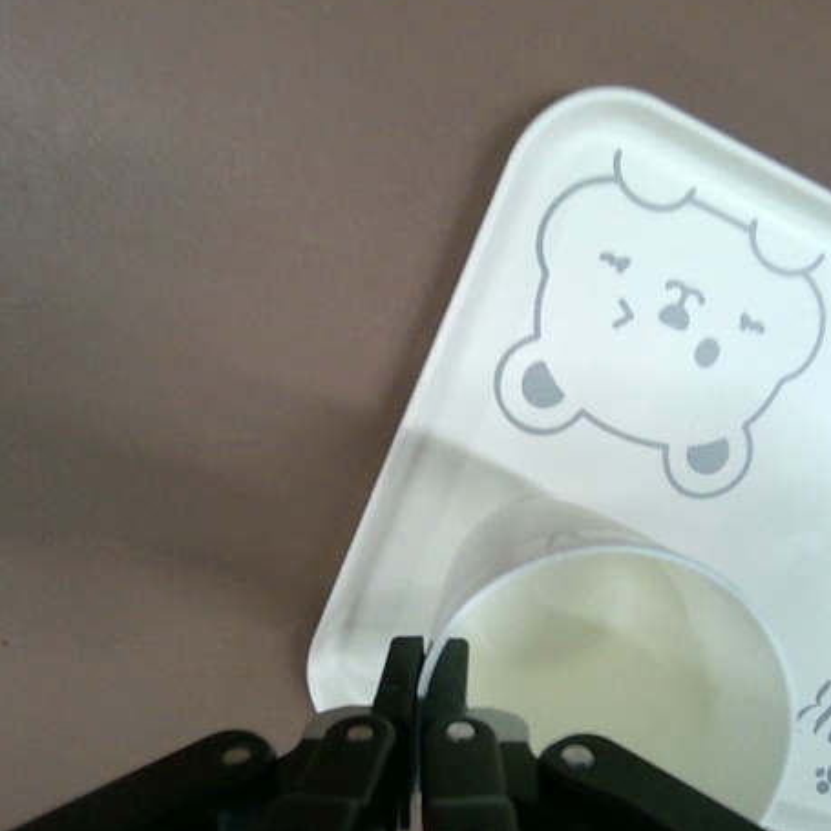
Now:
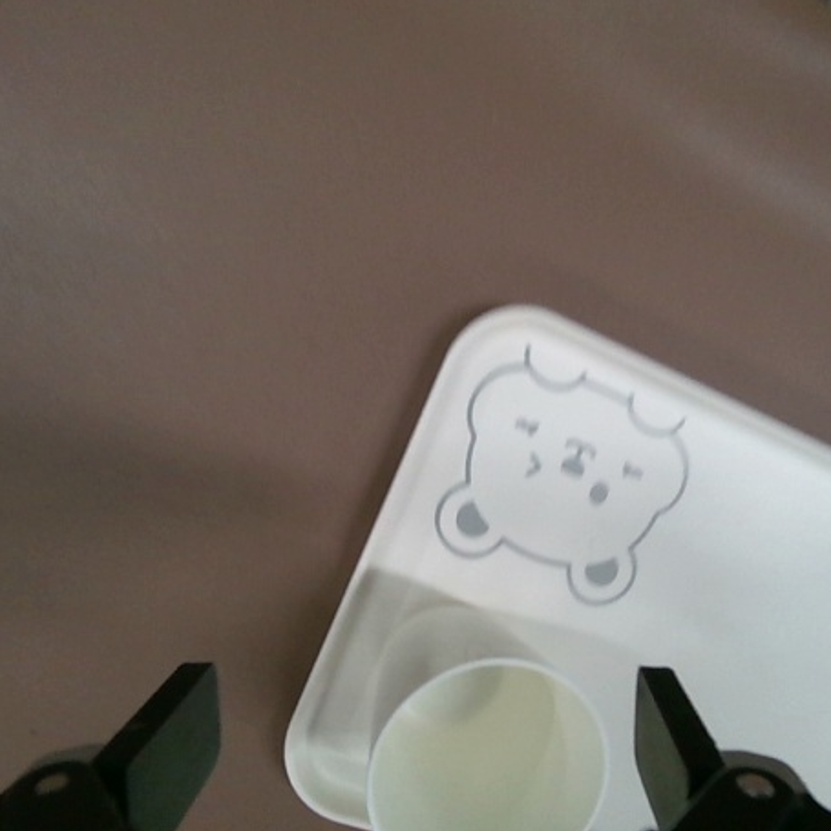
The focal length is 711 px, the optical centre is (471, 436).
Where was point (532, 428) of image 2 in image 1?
[622, 264]
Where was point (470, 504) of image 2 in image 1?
[539, 366]
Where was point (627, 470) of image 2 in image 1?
[745, 323]
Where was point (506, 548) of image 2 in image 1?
[586, 424]
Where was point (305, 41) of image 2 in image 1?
out of view
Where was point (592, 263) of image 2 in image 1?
[708, 35]
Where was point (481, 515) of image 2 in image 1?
[554, 380]
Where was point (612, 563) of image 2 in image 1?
[722, 445]
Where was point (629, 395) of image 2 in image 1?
[751, 220]
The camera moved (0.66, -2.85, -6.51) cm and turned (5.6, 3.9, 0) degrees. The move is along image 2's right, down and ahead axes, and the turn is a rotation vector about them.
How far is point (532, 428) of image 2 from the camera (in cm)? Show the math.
Match in image 1: (622, 264)
Lens distortion: small
Corrected for the turn = (622, 264) rotated by (-5.6, -3.9, 0) degrees = (570, 338)
Parallax in y = 338 − 428 = -90 px
Pixels from centre = 338 − 436 = -98 px
Depth = (focal length × move down − pixels from centre × move ahead) ÷ parallax = (711 × (-2.85) − (-98) × (-6.51)) ÷ (-90) = (-2026.35 − 637.98) ÷ (-90) = -2664.33 ÷ (-90) = 29.6 cm
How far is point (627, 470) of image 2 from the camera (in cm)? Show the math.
Match in image 1: (745, 323)
Lens distortion: small
Corrected for the turn = (745, 323) rotated by (-5.6, -3.9, 0) degrees = (688, 395)
Parallax in y = 395 − 470 = -75 px
Pixels from centre = 395 − 436 = -41 px
Depth = (focal length × move down − pixels from centre × move ahead) ÷ parallax = (711 × (-2.85) − (-41) × (-6.51)) ÷ (-75) = (-2026.35 − 266.91) ÷ (-75) = -2293.26 ÷ (-75) = 30.6 cm
